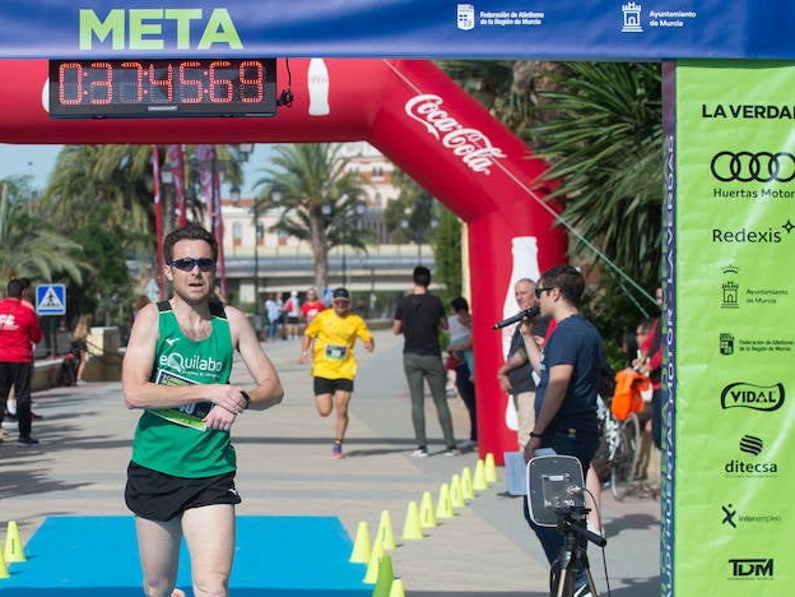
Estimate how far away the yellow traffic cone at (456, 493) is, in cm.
1266.4
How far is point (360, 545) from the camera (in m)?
9.891
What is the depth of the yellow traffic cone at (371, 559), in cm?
931.2
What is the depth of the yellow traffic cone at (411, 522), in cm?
1089.1
